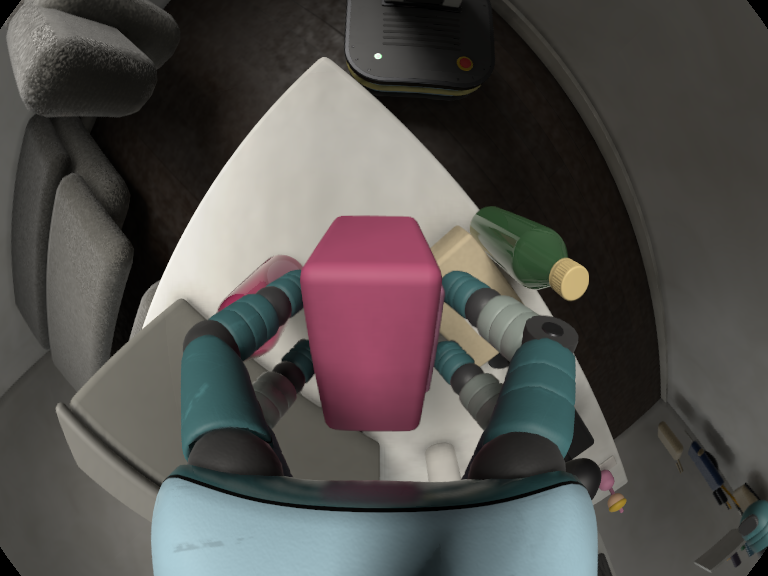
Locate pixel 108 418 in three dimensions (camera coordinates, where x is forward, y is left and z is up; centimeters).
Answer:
(14.3, 24.8, -11.7)

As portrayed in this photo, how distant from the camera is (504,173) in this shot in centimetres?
94.0

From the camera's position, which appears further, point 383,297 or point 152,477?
point 152,477

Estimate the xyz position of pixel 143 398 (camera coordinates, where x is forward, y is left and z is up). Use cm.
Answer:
(18.8, 23.8, -10.9)

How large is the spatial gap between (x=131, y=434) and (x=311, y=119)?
0.354m

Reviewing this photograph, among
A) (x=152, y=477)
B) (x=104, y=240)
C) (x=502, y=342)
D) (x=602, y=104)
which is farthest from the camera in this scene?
(x=602, y=104)

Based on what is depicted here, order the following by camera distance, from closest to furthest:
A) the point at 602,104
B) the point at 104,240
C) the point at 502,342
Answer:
the point at 502,342 < the point at 104,240 < the point at 602,104

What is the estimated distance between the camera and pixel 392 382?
0.354 ft

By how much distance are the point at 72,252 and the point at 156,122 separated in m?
0.667

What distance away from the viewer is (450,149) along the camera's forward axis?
0.910 m

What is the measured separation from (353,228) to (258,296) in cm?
5.6

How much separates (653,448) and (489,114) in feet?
10.028

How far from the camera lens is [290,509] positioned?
0.085ft

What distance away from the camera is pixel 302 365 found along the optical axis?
0.117 m

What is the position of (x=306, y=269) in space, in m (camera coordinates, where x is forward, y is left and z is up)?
(0.088, 0.025, 0.006)

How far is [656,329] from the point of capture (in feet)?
4.193

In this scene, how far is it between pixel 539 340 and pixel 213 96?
128.3 centimetres

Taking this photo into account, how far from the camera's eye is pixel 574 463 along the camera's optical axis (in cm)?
16.9

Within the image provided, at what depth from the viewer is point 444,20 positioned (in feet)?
1.720

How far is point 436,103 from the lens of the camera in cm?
83.9

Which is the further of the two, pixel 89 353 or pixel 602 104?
pixel 89 353

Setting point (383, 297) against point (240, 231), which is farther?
point (240, 231)

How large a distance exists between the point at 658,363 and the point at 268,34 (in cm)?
319.9
